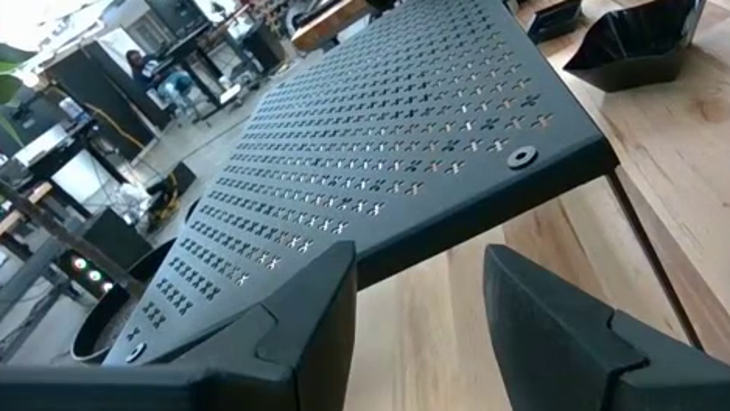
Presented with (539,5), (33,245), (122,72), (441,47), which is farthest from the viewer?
(122,72)

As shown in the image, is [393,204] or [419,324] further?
[419,324]

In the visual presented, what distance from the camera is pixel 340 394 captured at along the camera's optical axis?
88 mm

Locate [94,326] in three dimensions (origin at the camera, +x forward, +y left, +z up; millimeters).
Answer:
(421, 220, -98)

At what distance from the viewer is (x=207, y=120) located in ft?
18.45

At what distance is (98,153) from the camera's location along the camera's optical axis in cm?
477.6

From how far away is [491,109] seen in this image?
0.634 ft

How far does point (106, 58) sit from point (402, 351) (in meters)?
5.23

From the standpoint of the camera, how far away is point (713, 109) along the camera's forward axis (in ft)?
1.05

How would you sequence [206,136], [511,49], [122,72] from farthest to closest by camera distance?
[206,136]
[122,72]
[511,49]

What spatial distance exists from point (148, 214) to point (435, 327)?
4.95 m

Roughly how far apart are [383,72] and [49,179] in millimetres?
4458

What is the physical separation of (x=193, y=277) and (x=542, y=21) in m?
0.51

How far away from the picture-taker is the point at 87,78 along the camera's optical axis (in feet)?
15.49

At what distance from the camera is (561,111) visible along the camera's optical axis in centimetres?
16.3

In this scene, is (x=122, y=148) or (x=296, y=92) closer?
(x=296, y=92)

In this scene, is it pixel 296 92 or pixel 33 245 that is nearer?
pixel 296 92

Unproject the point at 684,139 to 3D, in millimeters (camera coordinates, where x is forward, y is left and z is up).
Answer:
(316, -208, 43)

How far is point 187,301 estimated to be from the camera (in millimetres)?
227

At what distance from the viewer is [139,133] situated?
4983 millimetres

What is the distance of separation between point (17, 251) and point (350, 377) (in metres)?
4.04

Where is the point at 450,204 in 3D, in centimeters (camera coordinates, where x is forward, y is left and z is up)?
(16.3, -2.8, 0.0)
